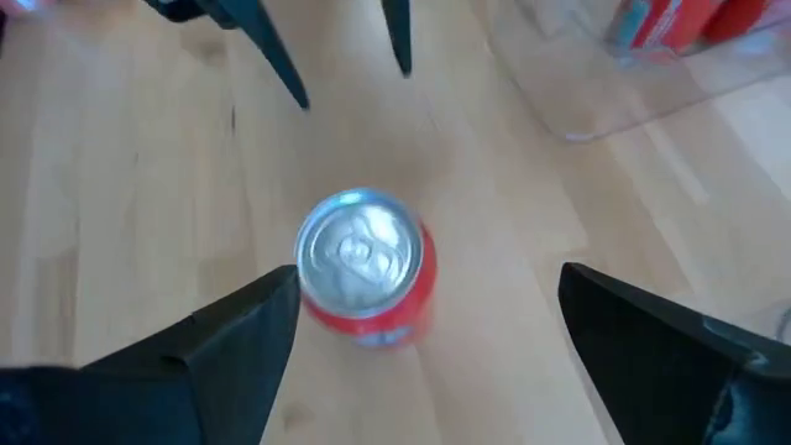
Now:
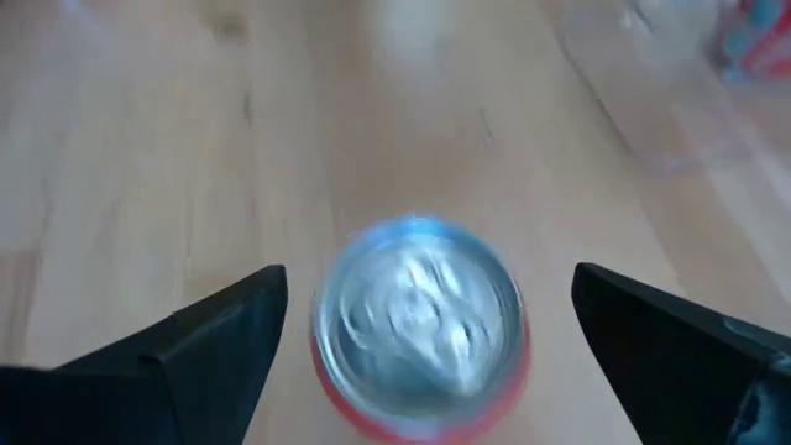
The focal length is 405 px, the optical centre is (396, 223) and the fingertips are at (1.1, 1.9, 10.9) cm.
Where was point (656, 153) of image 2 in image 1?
[569, 130]
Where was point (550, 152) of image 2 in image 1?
[484, 136]
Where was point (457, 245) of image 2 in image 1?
[382, 206]
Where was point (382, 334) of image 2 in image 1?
[335, 264]
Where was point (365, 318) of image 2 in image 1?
[324, 256]
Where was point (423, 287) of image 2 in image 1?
[360, 234]
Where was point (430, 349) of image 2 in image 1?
[366, 268]
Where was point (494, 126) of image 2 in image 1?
[438, 118]
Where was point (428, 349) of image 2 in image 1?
[364, 268]
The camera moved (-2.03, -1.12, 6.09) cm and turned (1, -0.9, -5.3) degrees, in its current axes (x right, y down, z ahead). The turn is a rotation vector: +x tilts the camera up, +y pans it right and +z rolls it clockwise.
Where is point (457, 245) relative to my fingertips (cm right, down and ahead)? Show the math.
Same point in image 1: (382, 206)
Lens distortion: small
Without the rotation = (382, 206) rotated by (-1, 0.9, 5.3) degrees = (390, 212)
Parallax in x = 390 - 457 = -67 px
Pixels from centre = 390 - 396 = -6 px
Depth = (focal length * move right - pixels from centre * move ahead) / parallax = (405 * (-2.03) - (-6) * 6.09) / (-67) = (-822.15 - (-36.54)) / (-67) = -785.61 / (-67) = 11.7 cm
Right of the camera = (x - centre x) * depth / focal length = (457 - 396) * 11.7 / 405 = 1.8 cm
Down from the camera = (y - centre y) * depth / focal length = (245 - 223) * 11.7 / 405 = 0.6 cm
Offset = (right, down, depth) - fingertips = (1.8, 0.6, 11.7) - (1.1, 1.9, 10.9) = (0.7, -1.3, 0.8) cm
Would closing now pinch that exact spot? maybe
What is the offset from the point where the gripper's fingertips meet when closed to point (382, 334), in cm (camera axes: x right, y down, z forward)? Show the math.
Same point in image 1: (335, 264)
Lens distortion: small
Without the rotation = (335, 264) rotated by (-1, 0.9, 5.3) degrees = (338, 266)
Parallax in y = 266 - 334 = -68 px
Pixels from centre = 266 - 223 = 43 px
Depth = (focal length * move down - pixels from centre * move ahead) / parallax = (405 * (-1.12) - 43 * 6.09) / (-68) = (-453.6 - 261.87) / (-68) = -715.47 / (-68) = 10.5 cm
Right of the camera = (x - centre x) * depth / focal length = (382 - 396) * 10.5 / 405 = -0.4 cm
Down from the camera = (y - centre y) * depth / focal length = (334 - 223) * 10.5 / 405 = 2.9 cm
Offset = (right, down, depth) - fingertips = (-0.4, 2.9, 10.5) - (1.1, 1.9, 10.9) = (-1.5, 1.0, -0.4) cm
Would closing now pinch that exact spot? yes
